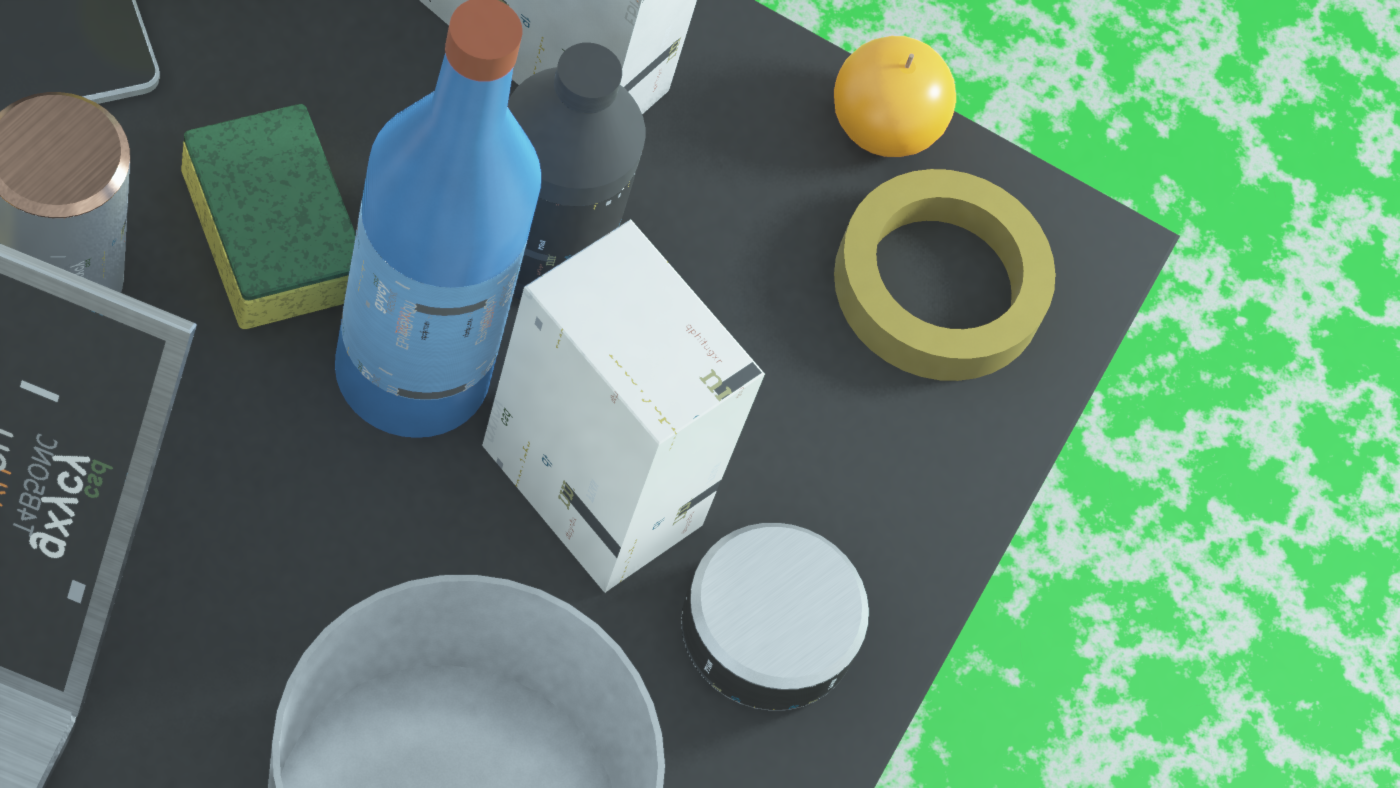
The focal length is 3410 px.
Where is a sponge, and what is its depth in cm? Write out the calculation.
Location: (270, 214)
Opposite edges: (237, 119), (309, 312)
Apparent span = sqrt((309 - 237)**2 + (312 - 119)**2) = 206 px
Actual span ~ 10.2 cm
Depth = focal length * actual span / apparent span = 3410 * 10.2 / 206 = 168.8 cm
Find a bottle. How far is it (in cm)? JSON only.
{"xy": [577, 154], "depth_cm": 158.0}
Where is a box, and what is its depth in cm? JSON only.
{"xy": [619, 404], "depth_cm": 149.3}
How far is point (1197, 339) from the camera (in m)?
2.52
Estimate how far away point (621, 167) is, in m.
1.59
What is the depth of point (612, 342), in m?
1.50
